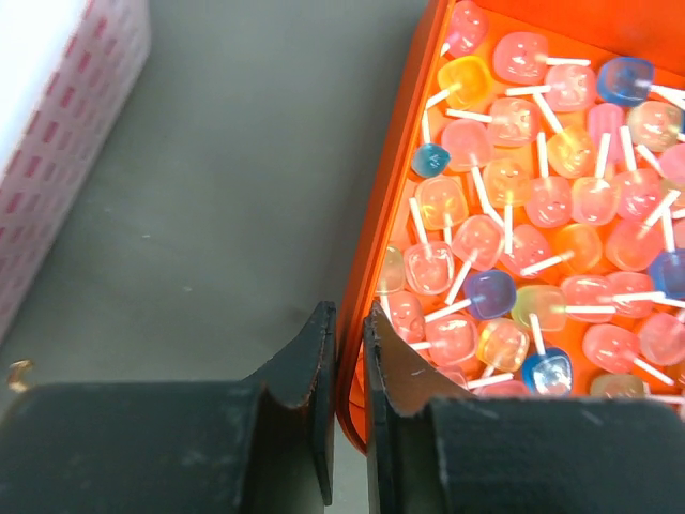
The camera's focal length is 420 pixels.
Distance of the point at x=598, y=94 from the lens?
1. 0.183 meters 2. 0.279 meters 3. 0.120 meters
1. 0.183 meters
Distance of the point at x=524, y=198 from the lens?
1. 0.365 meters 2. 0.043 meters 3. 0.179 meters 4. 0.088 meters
3. 0.179 meters
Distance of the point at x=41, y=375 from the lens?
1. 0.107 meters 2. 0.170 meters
2. 0.170 meters
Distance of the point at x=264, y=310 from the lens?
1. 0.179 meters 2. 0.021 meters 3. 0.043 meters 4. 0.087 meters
1. 0.179 meters
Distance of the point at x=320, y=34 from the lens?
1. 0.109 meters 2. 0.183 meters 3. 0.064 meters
2. 0.183 meters
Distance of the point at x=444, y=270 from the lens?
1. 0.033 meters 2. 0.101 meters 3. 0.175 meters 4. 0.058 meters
3. 0.175 meters
